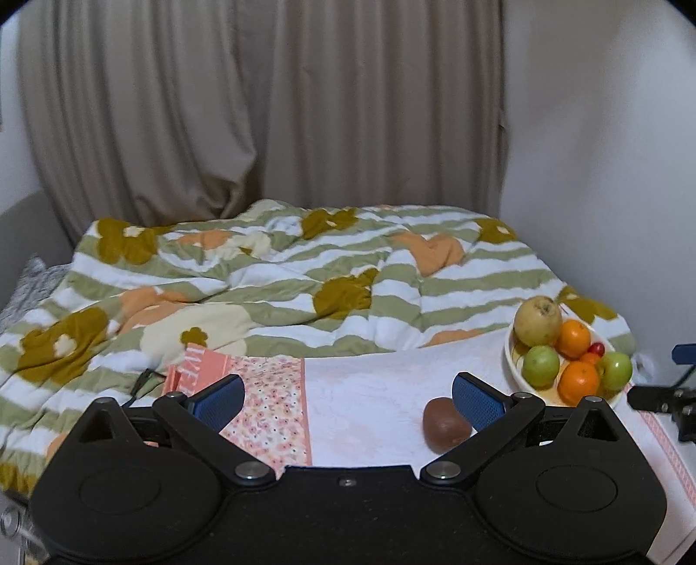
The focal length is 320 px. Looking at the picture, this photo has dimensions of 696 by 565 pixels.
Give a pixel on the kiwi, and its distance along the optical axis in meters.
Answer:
[444, 421], 0.306 meters

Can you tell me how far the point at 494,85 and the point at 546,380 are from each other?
1327 millimetres

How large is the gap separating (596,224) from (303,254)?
982 millimetres

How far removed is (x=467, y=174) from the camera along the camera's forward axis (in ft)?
4.624

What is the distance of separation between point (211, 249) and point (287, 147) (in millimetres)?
556

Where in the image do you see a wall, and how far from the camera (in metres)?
[600, 173], 0.742 metres

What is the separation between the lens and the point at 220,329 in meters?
0.718

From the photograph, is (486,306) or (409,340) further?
(486,306)

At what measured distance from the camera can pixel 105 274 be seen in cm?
81.9

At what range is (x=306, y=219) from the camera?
1.177 meters

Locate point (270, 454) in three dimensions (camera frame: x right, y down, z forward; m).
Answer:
(-0.084, 0.164, 0.317)

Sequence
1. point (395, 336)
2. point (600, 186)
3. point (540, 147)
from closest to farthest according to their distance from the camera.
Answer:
point (395, 336), point (600, 186), point (540, 147)

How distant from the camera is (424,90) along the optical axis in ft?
3.701

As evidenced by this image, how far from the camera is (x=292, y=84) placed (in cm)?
106.1

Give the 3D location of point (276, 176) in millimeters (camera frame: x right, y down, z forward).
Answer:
(-306, -538, 1289)

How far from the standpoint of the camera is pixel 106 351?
66.6cm

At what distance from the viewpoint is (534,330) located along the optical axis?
0.370 m

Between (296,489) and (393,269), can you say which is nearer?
(296,489)

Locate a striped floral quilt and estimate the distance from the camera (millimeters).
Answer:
[270, 270], 895 millimeters

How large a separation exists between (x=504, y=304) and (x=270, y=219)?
34.05 inches
